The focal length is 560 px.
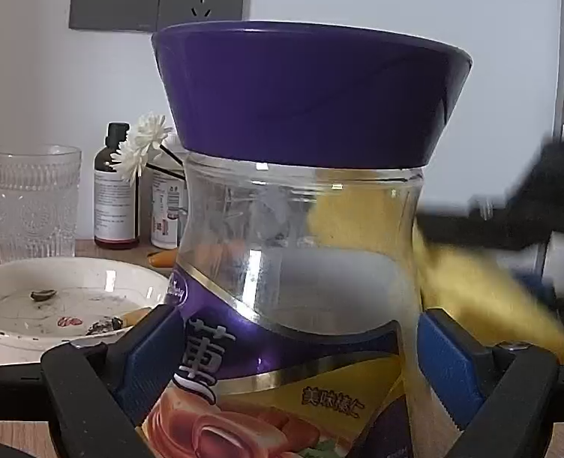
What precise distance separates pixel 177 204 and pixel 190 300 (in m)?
0.36

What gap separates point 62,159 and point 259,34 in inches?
12.88

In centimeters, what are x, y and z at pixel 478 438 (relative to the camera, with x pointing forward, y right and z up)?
(7.2, 2.7, -3.0)

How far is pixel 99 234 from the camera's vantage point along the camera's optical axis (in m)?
0.51

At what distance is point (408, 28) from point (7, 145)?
0.44 m

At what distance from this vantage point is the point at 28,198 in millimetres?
400

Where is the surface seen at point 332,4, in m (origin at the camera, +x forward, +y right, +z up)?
(0.557, 0.052, 0.235)

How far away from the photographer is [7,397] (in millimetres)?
89

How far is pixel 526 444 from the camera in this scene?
70mm

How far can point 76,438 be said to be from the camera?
71 millimetres

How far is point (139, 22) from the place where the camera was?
1.645 ft

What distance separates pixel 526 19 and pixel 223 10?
38.6cm

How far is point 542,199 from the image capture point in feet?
0.56

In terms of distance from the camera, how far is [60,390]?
0.09 m

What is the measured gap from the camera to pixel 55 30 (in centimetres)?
47.7

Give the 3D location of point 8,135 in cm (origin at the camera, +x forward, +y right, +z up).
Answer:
(48.5, -26.1, 8.5)

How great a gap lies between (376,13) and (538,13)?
0.783ft

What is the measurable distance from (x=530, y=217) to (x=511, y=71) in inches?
21.10
